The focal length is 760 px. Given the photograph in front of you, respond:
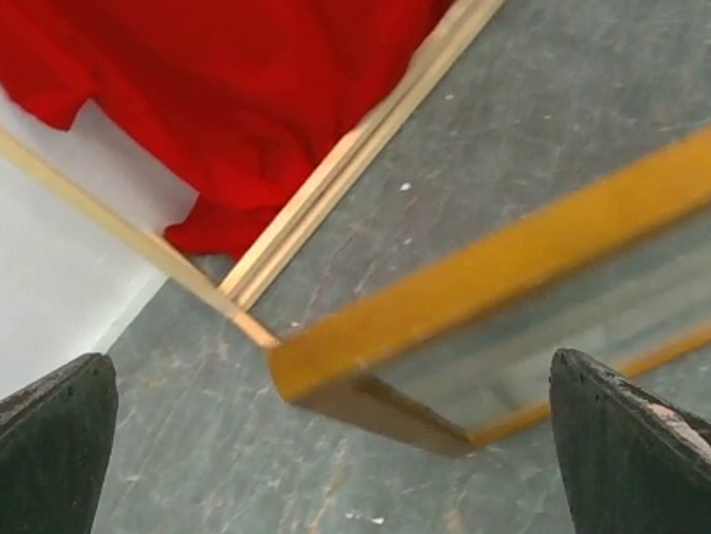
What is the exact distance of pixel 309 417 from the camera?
623 mm

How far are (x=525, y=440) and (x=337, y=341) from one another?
342 millimetres

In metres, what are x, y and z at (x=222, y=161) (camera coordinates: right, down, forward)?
(-0.120, -0.094, 0.674)

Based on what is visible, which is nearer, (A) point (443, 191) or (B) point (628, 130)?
(B) point (628, 130)

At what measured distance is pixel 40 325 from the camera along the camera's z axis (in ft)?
2.297

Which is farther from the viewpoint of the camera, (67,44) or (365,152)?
(365,152)

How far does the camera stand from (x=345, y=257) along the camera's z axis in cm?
67.4

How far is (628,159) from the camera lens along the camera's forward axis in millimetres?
611

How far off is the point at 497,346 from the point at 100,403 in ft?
0.634

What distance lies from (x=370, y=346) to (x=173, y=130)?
0.445 meters

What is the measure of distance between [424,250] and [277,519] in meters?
0.252

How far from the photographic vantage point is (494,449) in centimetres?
55.4

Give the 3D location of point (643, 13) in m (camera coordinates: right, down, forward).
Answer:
(0.251, -0.221, 0.662)

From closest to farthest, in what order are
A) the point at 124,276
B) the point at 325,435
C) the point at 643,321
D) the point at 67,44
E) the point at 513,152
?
the point at 643,321
the point at 67,44
the point at 325,435
the point at 513,152
the point at 124,276

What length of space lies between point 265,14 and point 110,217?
18.9 cm

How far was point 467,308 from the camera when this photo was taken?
9.14 inches

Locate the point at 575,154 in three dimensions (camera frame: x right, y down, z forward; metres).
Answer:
(0.183, -0.093, 0.631)

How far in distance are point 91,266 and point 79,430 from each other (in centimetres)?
61.7

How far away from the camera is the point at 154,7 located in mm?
549

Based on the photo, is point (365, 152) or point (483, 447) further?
point (365, 152)

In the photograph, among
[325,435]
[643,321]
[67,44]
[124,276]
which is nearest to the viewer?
[643,321]

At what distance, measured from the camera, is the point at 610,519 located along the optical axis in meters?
0.116

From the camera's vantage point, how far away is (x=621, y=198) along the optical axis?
0.218 meters
